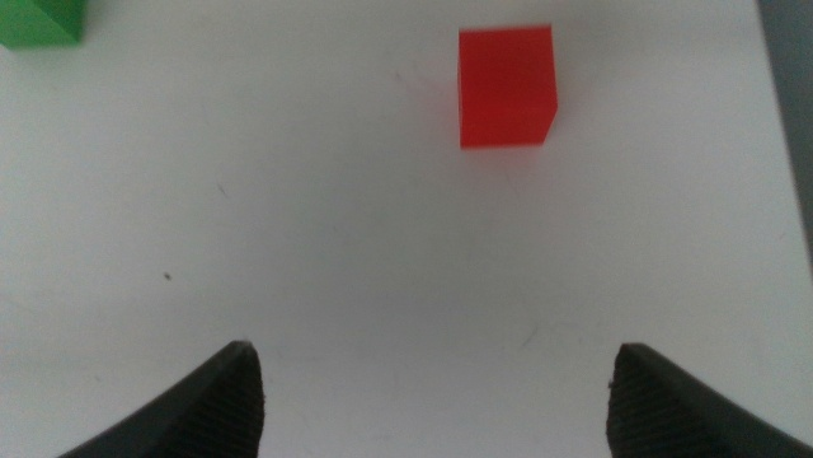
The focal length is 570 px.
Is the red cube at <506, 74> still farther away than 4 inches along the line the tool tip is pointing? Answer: Yes
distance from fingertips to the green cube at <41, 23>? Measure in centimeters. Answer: 36.9
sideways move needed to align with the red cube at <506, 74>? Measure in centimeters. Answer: 4.6 right
